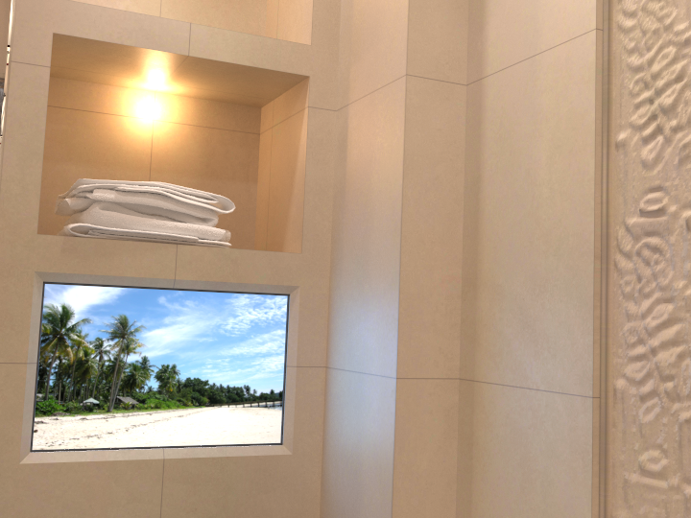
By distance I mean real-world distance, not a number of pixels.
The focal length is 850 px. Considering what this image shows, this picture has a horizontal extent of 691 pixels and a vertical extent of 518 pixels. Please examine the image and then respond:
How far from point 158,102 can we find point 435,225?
0.95 meters

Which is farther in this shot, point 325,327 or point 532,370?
point 325,327

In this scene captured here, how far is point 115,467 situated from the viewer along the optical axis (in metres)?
1.88

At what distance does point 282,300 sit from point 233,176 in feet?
1.65

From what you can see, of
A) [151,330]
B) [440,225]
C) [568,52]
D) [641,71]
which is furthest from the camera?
[151,330]

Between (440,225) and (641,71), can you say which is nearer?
(641,71)

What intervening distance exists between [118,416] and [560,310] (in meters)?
1.00

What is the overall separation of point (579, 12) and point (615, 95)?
0.18 metres

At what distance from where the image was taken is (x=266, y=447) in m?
2.03

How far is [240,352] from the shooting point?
202 cm

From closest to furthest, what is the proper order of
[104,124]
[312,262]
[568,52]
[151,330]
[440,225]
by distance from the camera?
1. [568,52]
2. [440,225]
3. [151,330]
4. [312,262]
5. [104,124]

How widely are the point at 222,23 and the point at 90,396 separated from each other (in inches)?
44.4

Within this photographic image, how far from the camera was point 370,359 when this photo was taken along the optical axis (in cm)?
186

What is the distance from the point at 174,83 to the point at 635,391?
4.70 ft

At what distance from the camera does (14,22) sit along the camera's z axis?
72.3 inches

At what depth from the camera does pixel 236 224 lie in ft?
7.90

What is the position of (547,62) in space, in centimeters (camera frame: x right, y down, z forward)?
(38, -37, 159)

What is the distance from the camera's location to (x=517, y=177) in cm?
166

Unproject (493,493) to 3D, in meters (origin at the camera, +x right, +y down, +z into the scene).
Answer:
(0.29, 0.46, 1.67)

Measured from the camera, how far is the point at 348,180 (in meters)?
2.04

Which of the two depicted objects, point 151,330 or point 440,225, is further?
point 151,330

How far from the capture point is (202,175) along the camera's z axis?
7.78 feet

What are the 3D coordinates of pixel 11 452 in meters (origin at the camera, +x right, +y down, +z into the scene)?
(-0.69, 0.40, 1.80)
